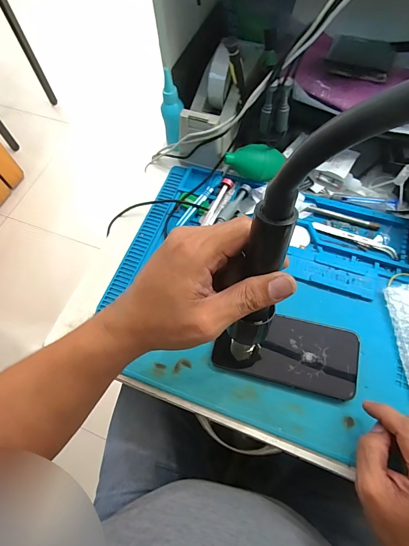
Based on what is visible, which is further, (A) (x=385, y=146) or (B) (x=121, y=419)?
(B) (x=121, y=419)

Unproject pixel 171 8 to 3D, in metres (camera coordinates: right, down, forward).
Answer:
(-0.042, -0.339, 0.409)

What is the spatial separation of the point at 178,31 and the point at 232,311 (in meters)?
0.43

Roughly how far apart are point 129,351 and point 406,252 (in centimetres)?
37.7

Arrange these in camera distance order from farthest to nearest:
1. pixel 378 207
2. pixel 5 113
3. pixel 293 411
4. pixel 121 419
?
1. pixel 5 113
2. pixel 121 419
3. pixel 378 207
4. pixel 293 411

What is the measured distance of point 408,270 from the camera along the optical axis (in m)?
0.42

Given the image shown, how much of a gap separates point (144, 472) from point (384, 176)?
0.57m

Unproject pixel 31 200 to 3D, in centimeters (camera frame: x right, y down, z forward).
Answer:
(-82.5, -34.7, 152.1)

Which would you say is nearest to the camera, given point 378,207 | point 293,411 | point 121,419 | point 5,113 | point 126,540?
point 126,540

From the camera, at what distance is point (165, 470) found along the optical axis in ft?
1.59

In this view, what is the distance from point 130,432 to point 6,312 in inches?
46.33

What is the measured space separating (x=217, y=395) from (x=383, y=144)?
16.87 inches

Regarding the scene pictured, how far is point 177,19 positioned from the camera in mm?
427

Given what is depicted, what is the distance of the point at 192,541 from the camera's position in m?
0.28

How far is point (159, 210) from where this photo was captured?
0.48m

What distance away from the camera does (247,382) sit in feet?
1.20

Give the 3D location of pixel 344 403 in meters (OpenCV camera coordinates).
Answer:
(0.154, 0.143, 0.351)

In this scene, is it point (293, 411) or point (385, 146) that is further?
point (385, 146)

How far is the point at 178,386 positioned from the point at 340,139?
1.001 feet

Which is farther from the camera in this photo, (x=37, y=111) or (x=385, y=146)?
(x=37, y=111)

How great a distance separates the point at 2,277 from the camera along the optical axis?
141.2 centimetres

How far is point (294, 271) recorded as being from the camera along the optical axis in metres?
0.41

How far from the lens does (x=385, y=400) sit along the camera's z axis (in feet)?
1.15
